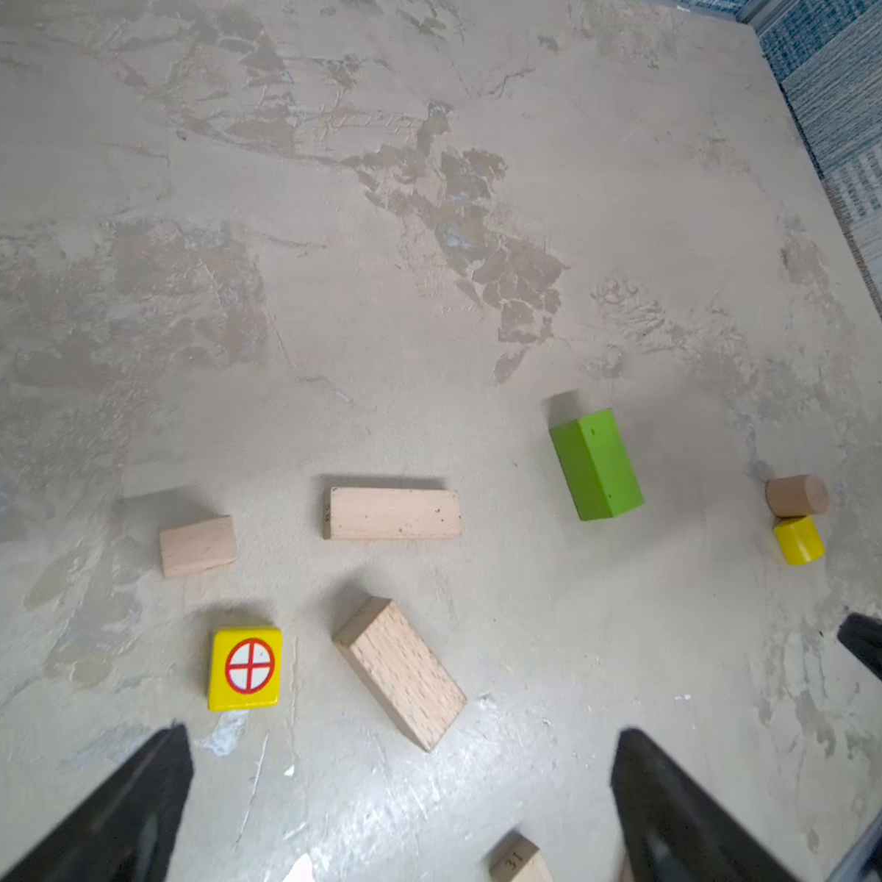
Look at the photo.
Operator: Width across the green block seen at (599, 472), please. Answer in a sentence.
Robot: The breadth of the green block seen at (599, 472) is about 4.0 cm.
Operator: How wide is the yellow cube seen at (246, 666), for grasping purposes? Answer in a sentence.
Robot: The real-world width of the yellow cube seen at (246, 666) is close to 2.9 cm.
Operator: Which object has the greater depth, the green block seen at (599, 472) or the yellow cube seen at (246, 666)? Answer in a sentence.
Robot: For the green block seen at (599, 472) versus the yellow cube seen at (246, 666), the deeper object is the green block.
